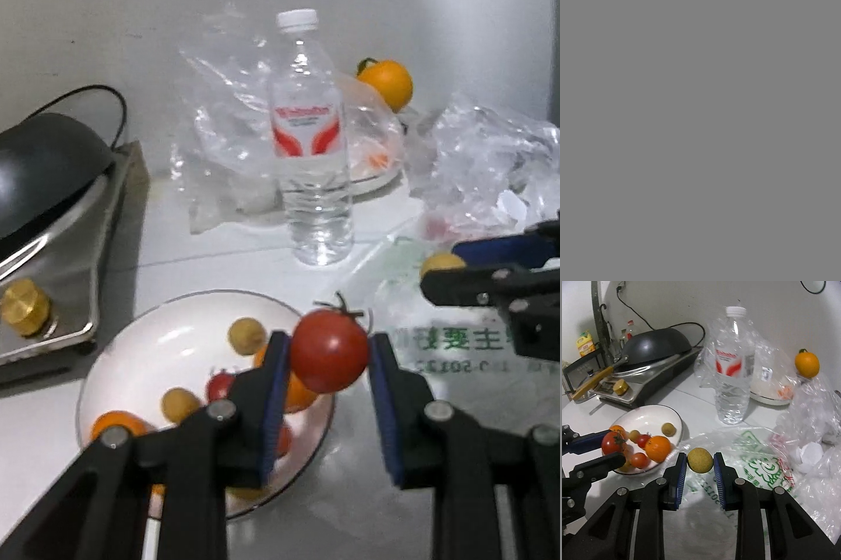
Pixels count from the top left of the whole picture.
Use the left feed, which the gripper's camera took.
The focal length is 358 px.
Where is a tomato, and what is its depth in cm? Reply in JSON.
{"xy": [329, 352], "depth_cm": 10.8}
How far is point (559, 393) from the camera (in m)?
0.198
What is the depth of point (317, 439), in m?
0.171
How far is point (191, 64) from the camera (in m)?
0.297
